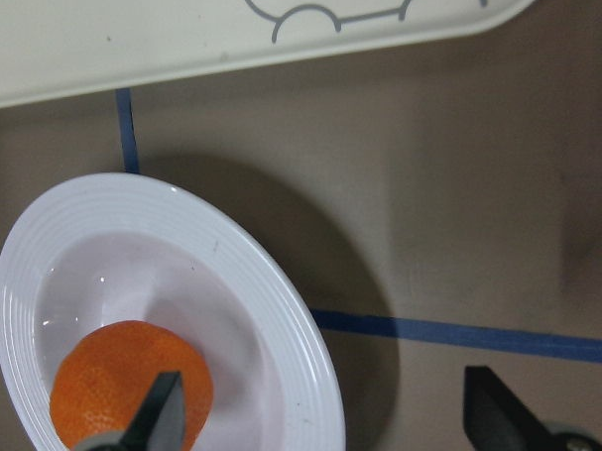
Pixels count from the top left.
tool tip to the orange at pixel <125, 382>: 4 inches
